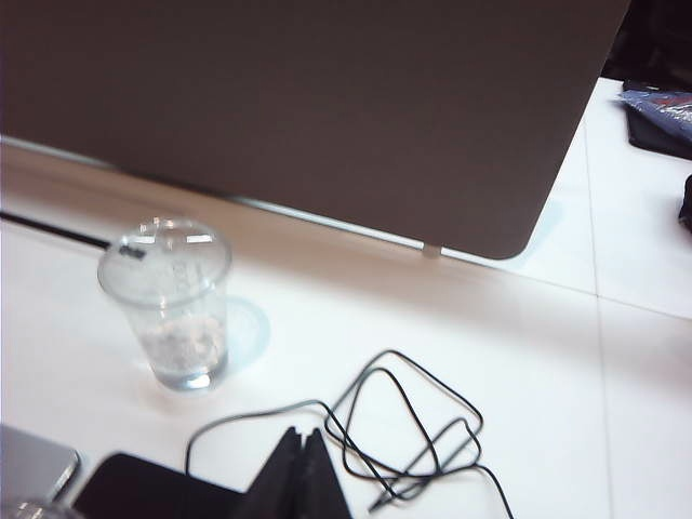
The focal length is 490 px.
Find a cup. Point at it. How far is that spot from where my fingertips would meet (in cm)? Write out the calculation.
Where the fingertips would meet: pixel (306, 449), depth ≈ 9.6 cm
Cup: pixel (167, 267), depth ≈ 36.8 cm
Ahead = object depth − fingertip depth = 36.8 − 9.6 = 27.2 cm
Right of the fingertips ≈ -12.9 cm
Down from the fingertips ≈ -3.0 cm
Distance = √(ahead² + right² + down²) = √(27.2² + (-12.9)² + (-3.0)²) = 30.3 cm
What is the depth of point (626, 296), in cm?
58.8
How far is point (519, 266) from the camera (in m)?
0.614
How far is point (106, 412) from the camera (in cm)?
43.4
